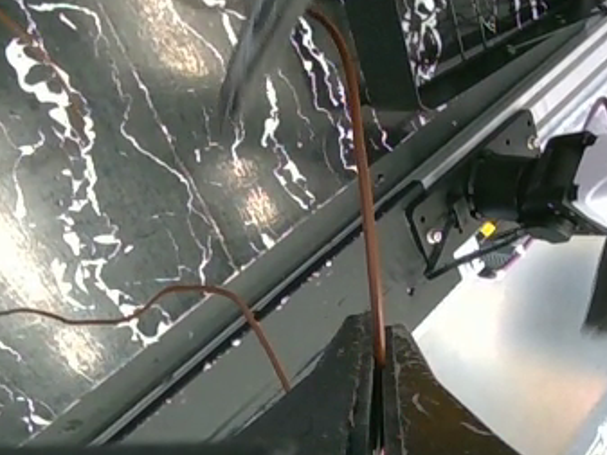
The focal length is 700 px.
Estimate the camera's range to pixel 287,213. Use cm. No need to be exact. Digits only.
54
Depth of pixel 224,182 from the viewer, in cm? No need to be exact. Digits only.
51
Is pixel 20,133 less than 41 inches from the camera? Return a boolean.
True
